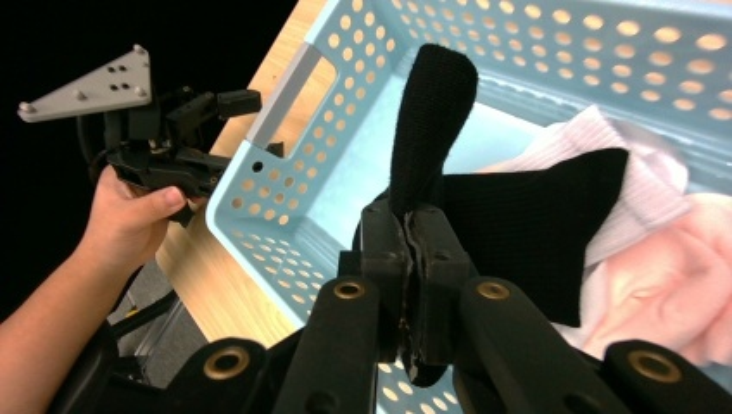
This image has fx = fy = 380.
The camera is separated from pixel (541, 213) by 19.8 cm.
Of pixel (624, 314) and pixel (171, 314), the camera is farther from pixel (171, 314).
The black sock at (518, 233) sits 20.1 cm from the camera.
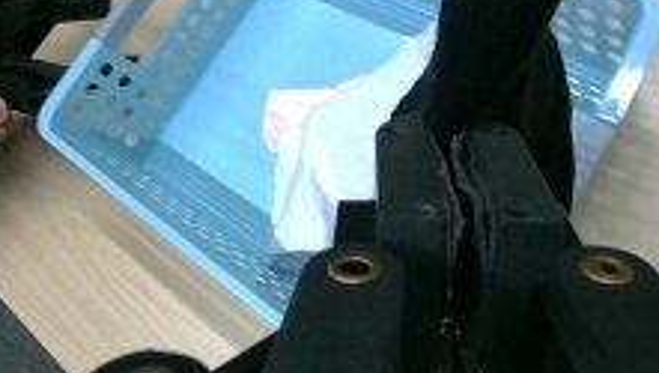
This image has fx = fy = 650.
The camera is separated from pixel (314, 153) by 37.7 cm.
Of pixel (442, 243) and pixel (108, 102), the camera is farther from pixel (108, 102).
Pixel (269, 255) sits 38.5 cm from the camera.
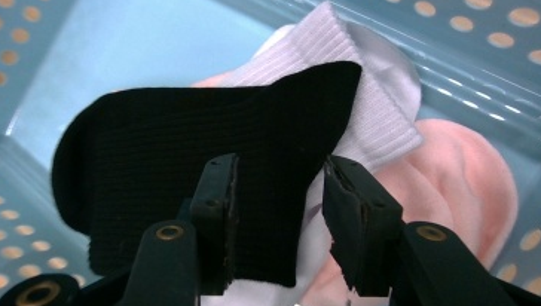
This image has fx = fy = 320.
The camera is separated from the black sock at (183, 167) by 14.1 cm.
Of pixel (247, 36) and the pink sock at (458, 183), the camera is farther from pixel (247, 36).
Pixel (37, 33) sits 19.3 cm from the camera.
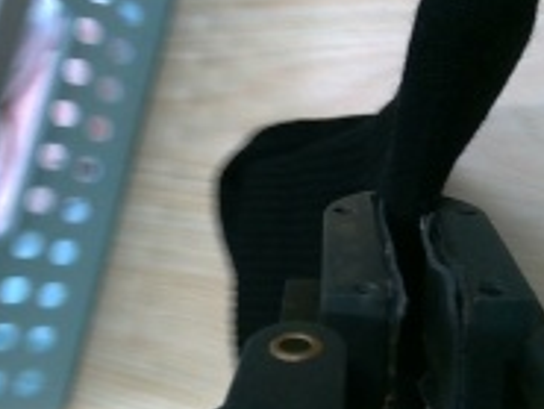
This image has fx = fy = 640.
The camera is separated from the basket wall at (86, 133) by 23.2 cm.
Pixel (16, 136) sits 21.3 cm from the camera.
